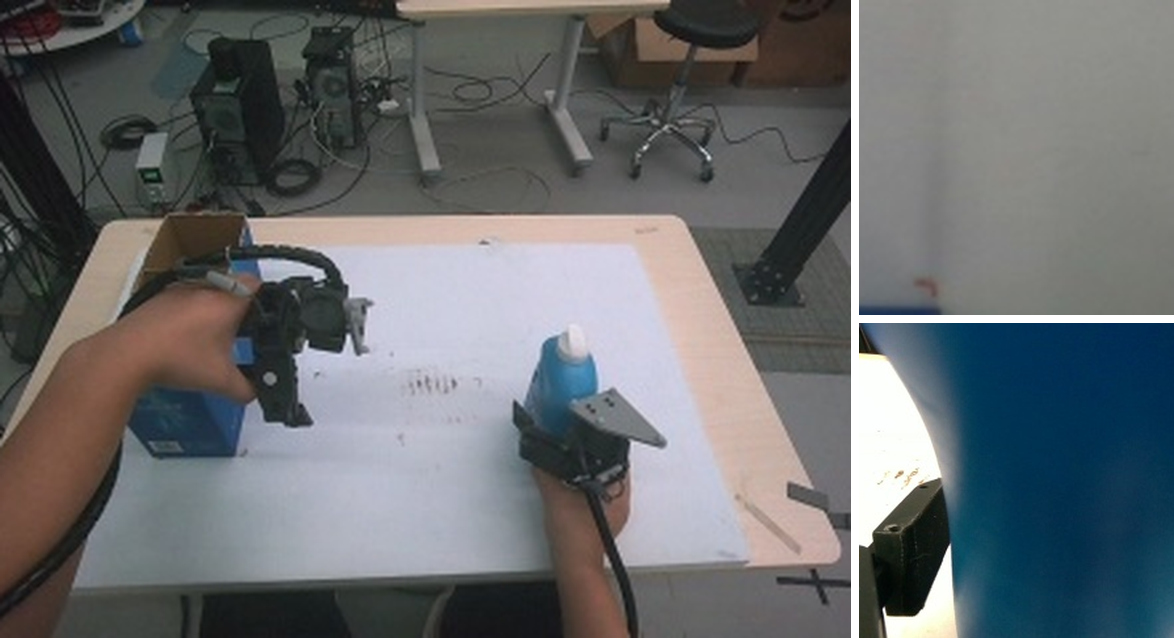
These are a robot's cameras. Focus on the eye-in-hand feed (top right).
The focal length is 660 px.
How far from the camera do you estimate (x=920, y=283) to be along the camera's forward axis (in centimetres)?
27.9

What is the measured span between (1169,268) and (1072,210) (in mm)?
48

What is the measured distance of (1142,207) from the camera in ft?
0.919

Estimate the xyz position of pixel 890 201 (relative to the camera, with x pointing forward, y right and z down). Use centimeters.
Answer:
(26.6, -5.2, 1.8)

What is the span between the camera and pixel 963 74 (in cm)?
25.4

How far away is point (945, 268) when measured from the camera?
27.8 cm

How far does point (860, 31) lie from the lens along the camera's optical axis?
9.62 inches

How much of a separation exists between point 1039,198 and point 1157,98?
5.9 centimetres

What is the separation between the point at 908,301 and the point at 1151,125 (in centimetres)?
12.2

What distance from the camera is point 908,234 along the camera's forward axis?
0.892 ft

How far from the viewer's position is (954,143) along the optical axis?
0.262 meters

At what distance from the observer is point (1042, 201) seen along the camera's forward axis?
0.274 meters

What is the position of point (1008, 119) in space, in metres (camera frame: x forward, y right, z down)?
(0.262, -0.004, -0.015)

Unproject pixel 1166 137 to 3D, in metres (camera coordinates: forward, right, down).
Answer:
(0.272, 0.056, -0.008)

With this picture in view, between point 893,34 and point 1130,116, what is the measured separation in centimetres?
9.7

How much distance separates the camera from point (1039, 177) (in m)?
0.271
